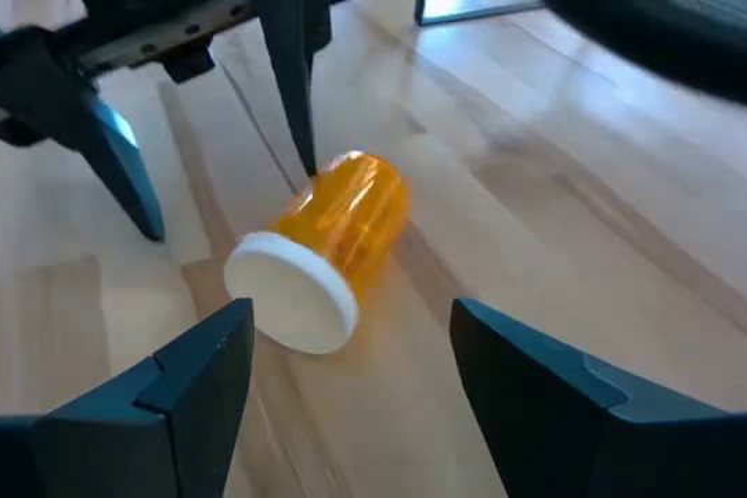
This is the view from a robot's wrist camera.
**What is the white-capped orange bottle's position relative to the fingertips, in the tool frame (cm)? Round it.**
left 2 cm, up 1 cm and forward 2 cm

